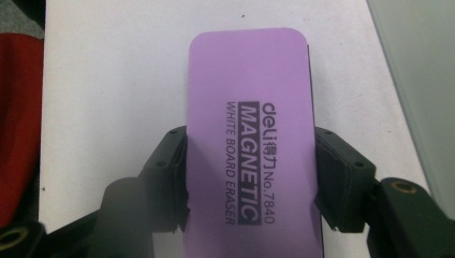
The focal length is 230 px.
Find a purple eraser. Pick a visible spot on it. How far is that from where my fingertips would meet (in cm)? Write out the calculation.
Where the fingertips would meet: pixel (245, 142), depth ≈ 11.2 cm
Purple eraser: pixel (254, 217), depth ≈ 8.1 cm
Forward = object depth - fingertip depth = 8.1 - 11.2 = -3.1 cm
Right of the fingertips ≈ 0.1 cm
Down from the fingertips ≈ 2.4 cm
Distance = √(forward² + right² + down²) = √((-3.1)² + 0.1² + 2.4²) = 3.9 cm
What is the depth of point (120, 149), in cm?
12.0
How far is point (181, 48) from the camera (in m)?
0.131
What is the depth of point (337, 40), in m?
0.128
